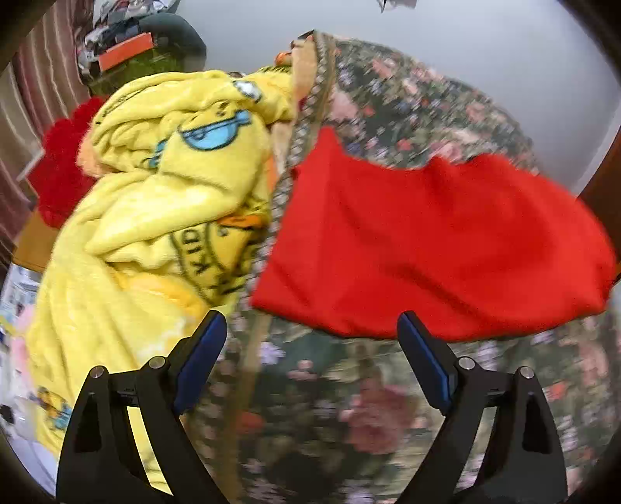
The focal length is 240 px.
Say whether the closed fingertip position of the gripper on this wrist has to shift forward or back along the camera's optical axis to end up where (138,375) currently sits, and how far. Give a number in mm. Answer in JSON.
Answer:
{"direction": "back", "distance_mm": 73}

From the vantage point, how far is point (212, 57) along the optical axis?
0.943 meters

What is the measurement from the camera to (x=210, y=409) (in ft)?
0.431

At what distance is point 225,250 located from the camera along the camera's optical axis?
0.174 m

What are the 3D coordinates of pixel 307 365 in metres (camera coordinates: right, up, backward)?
(-0.003, -0.086, -0.163)

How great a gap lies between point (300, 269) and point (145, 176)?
187 millimetres

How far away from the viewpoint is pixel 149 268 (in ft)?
0.466

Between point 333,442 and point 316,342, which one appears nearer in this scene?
point 333,442

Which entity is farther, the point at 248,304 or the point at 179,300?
the point at 248,304

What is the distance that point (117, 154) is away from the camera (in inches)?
7.43

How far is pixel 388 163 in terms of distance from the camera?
1.139 feet

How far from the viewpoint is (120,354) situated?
4.47 inches

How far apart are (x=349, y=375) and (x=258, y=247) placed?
13.8cm

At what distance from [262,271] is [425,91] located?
48.4cm

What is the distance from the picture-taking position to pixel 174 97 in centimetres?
19.5

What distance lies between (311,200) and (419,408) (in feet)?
0.637

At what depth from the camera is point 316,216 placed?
0.697 feet

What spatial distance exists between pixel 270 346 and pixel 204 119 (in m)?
0.206

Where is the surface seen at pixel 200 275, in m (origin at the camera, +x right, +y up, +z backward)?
(-0.080, -0.019, -0.159)

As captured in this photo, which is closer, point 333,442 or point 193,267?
point 333,442

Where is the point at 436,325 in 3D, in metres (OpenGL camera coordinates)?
(0.090, -0.055, -0.149)

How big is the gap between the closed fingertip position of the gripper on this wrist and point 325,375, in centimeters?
6.1

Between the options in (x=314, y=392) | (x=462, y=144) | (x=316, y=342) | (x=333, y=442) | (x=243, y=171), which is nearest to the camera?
(x=333, y=442)

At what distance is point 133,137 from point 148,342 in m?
0.215

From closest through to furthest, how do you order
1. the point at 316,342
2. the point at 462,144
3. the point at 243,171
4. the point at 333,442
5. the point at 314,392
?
1. the point at 333,442
2. the point at 314,392
3. the point at 316,342
4. the point at 243,171
5. the point at 462,144

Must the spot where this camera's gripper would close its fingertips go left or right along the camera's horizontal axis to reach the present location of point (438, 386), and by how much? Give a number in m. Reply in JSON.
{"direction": "right", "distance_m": 0.044}

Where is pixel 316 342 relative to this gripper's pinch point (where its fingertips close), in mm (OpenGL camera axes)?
(5, -37, -45)
